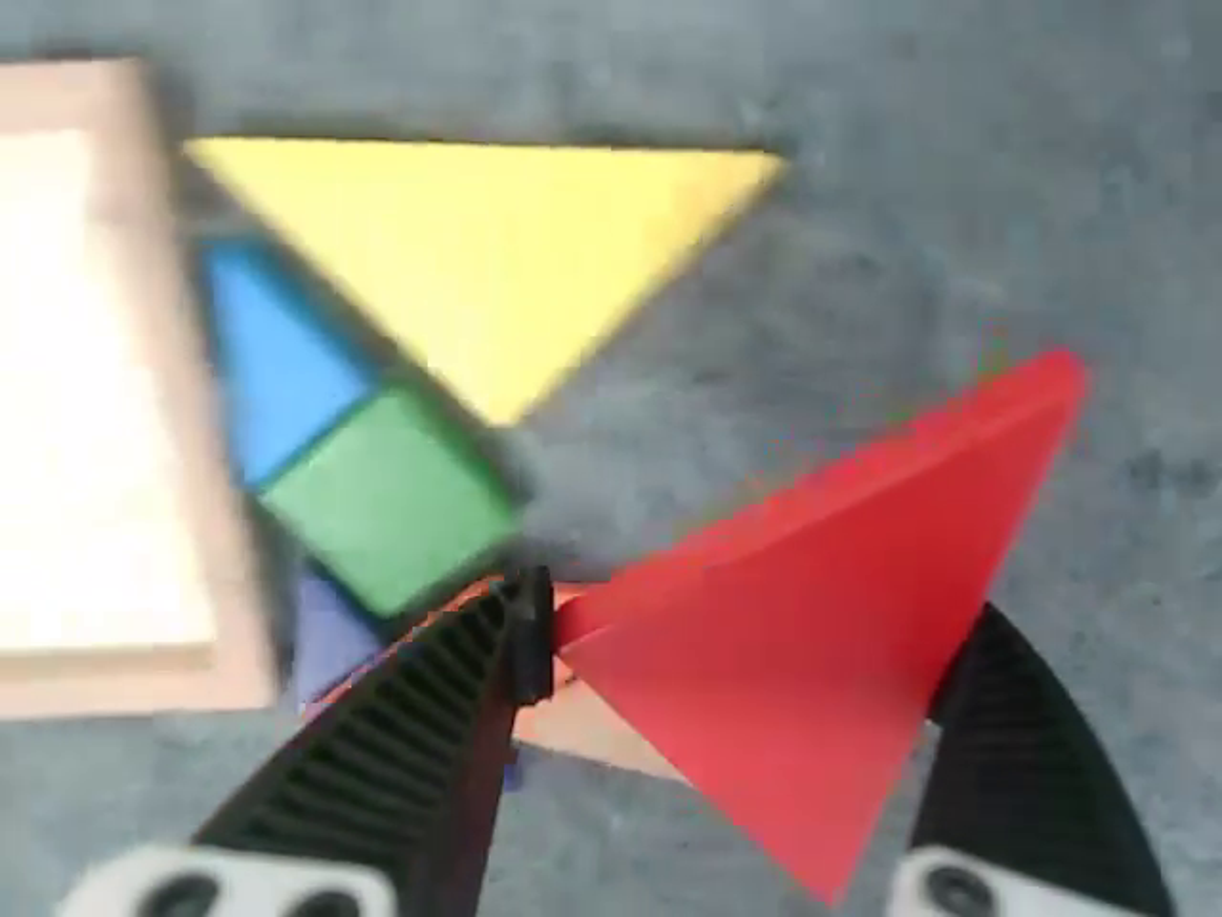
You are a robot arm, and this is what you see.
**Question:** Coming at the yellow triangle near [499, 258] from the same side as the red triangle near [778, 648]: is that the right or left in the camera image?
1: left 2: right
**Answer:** 2: right

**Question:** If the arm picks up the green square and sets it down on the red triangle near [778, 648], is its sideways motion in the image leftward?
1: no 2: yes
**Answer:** 1: no

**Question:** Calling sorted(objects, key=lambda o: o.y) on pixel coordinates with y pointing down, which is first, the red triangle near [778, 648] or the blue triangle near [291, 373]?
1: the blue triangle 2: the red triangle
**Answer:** 1: the blue triangle

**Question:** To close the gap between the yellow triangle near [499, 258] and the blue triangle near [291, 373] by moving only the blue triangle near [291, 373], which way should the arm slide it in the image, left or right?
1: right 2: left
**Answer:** 1: right

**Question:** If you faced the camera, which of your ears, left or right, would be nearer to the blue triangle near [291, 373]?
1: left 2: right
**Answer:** 2: right

